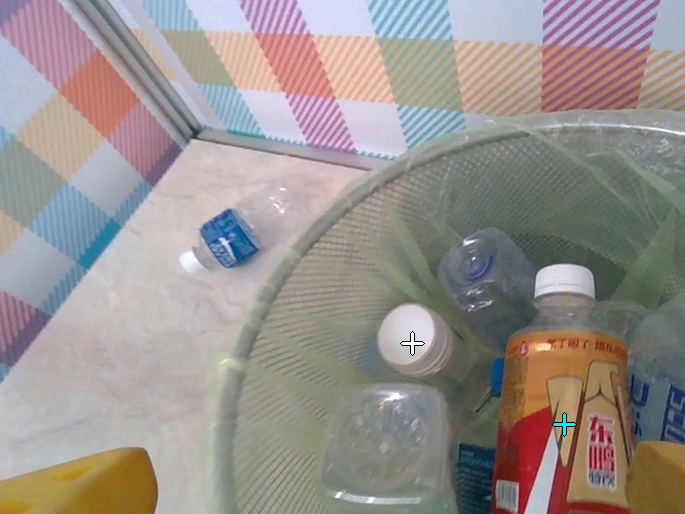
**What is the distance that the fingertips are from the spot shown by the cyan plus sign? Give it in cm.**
around 13.9 cm

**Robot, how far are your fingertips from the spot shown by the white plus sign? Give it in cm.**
around 17.7 cm

